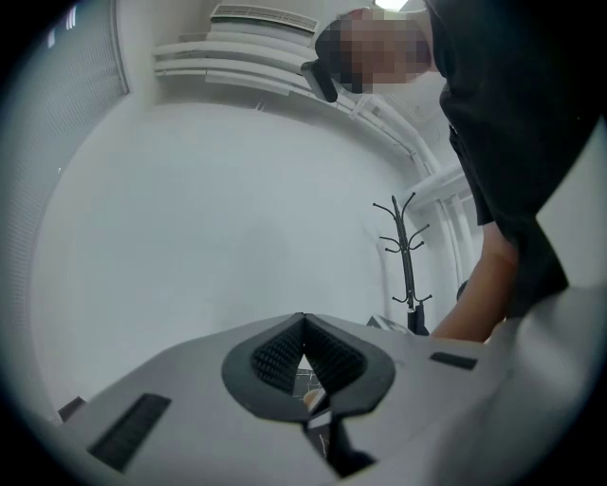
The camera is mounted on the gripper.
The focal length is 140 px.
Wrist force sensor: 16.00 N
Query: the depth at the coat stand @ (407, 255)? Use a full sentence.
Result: Judging by eye, the coat stand @ (407, 255) is 80.4cm from the camera.
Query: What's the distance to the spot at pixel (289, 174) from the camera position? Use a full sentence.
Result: Looking through the camera, the spot at pixel (289, 174) is about 94.6cm away.
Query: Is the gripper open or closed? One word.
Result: Closed
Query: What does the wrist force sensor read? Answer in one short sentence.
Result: The wrist force sensor reads 16.00 N.
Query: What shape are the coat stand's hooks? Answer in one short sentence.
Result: The hooks are curved.
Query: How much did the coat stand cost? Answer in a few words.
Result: Can't tell from the photo.
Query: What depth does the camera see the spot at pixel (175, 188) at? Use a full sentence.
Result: The spot at pixel (175, 188) appears at a camera distance of 63.4cm.
